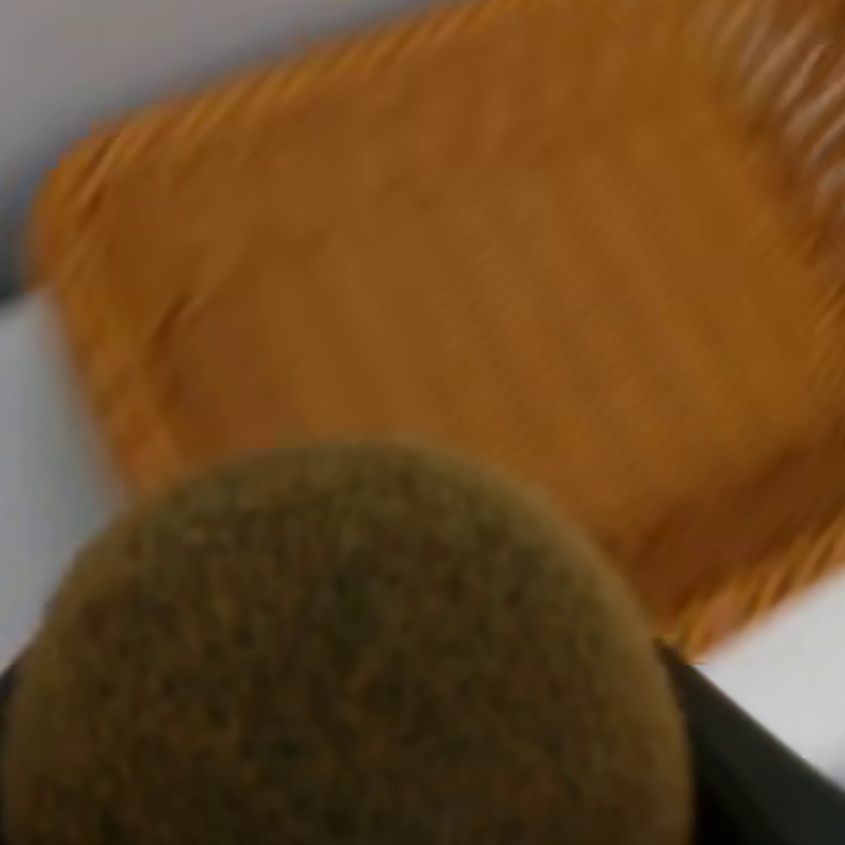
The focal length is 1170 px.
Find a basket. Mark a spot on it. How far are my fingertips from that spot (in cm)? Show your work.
Where the fingertips would meet: pixel (349, 679), depth ≈ 12.4 cm
Basket: pixel (580, 225), depth ≈ 42.1 cm
Forward = object depth − fingertip depth = 42.1 − 12.4 = 29.7 cm
Right of the fingertips ≈ 9.1 cm
Down from the fingertips ≈ -9.0 cm
Total distance = √(forward² + right² + down²) = √(29.7² + 9.1² + (-9.0)²) = 32.3 cm
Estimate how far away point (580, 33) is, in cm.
42.6
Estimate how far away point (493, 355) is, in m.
0.40
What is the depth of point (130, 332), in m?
0.37
